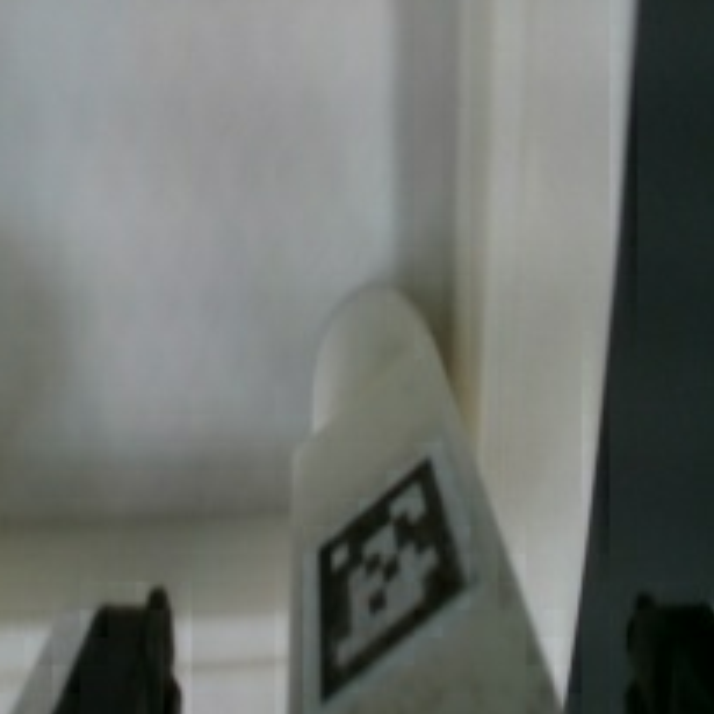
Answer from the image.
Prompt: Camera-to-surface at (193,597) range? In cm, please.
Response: 13.0 centimeters

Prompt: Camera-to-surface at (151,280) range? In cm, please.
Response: 13.4 centimeters

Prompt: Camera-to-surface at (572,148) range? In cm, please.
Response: 10.8 centimeters

